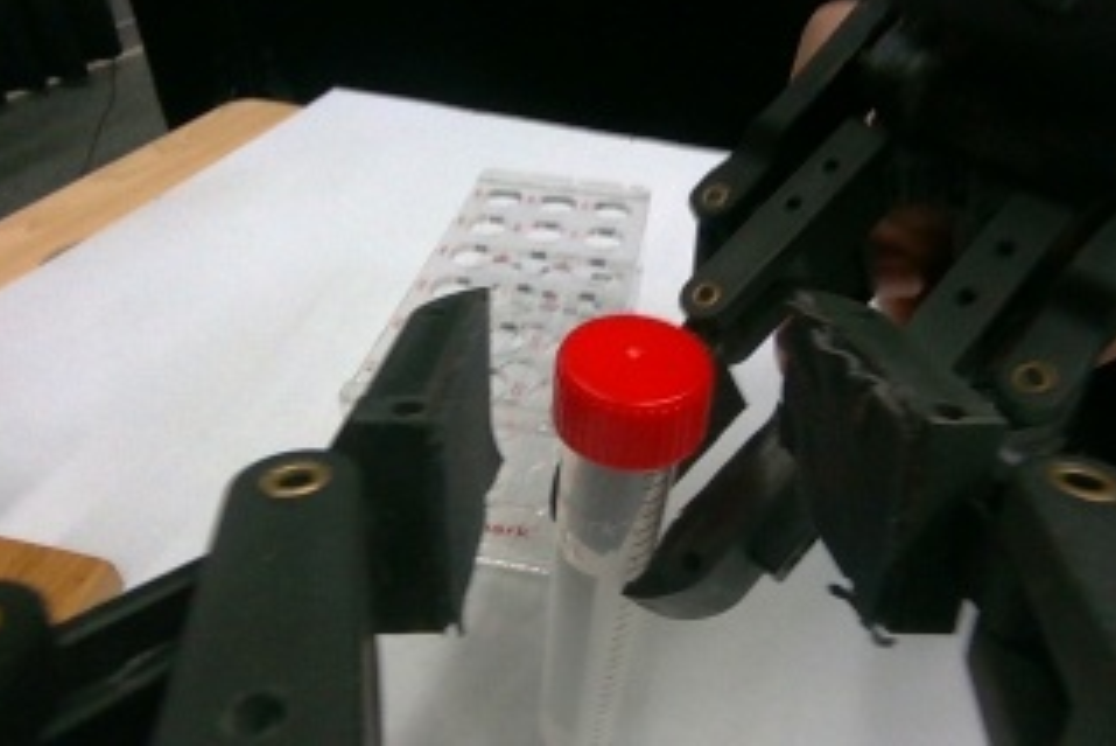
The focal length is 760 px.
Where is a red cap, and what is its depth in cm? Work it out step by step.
Position in the image: (634, 369)
Edges: (554, 392), (711, 392)
Size in the image = 711 - 554 = 157 px
Physical size: about 2.0 cm
Depth = focal length * physical size / size in the image = 760 * 2.0 / 157 = 9.7 cm
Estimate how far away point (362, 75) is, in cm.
130.0
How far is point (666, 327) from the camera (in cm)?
10.7
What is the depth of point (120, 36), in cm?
234.7
